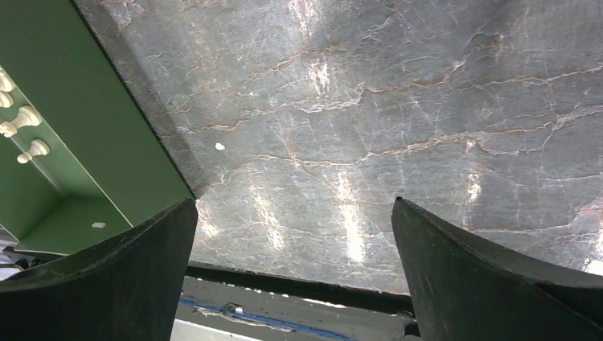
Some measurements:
The spot at (x=257, y=253) is at a depth of 12.5 in.
The depth at the spot at (x=444, y=273) is 4.0 in.
As far as I can tell, the spot at (x=112, y=69) is 8.8 in from the camera.
The range from the camera to the spot at (x=340, y=140) is 8.2 in.
From the camera's viewpoint, the closer of the spot at (x=550, y=322) and the spot at (x=540, y=179) is the spot at (x=550, y=322).
